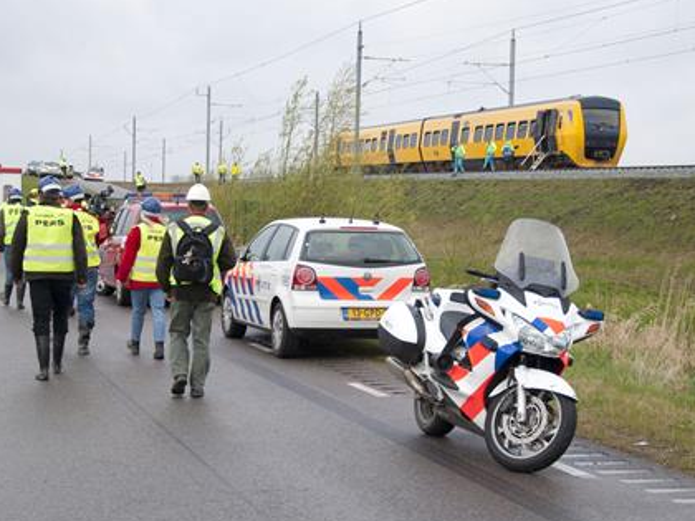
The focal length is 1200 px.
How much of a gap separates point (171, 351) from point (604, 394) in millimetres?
4030

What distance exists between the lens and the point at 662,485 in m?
7.92

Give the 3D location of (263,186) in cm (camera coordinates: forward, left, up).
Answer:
(2695, 188, 167)

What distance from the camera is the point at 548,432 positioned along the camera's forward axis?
7.98 m

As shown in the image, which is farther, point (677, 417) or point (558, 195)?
point (558, 195)

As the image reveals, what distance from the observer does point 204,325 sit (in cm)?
1095

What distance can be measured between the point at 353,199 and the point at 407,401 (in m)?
13.7

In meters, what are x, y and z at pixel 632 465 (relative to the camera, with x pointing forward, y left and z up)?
(8.56, -2.04, -1.47)

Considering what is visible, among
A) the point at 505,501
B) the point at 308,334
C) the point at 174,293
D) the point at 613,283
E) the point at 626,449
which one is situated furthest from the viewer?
the point at 613,283

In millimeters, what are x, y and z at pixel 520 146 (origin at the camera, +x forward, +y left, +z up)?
(46170, -6663, 4399)

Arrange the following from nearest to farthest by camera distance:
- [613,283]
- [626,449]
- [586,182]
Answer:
[626,449], [613,283], [586,182]

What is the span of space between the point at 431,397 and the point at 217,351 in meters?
5.84

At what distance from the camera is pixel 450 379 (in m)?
8.70

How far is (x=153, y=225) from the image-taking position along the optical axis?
45.8 ft

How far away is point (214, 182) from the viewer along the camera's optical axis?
102 feet

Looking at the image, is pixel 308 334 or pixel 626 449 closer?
pixel 626 449

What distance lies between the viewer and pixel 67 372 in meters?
12.3

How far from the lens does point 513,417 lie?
814 centimetres

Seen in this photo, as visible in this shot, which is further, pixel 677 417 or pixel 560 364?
pixel 677 417

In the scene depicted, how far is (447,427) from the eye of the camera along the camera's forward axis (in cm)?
927

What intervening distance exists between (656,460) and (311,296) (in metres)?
5.61

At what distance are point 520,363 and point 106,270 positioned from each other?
1363 cm

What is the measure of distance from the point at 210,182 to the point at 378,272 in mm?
18206
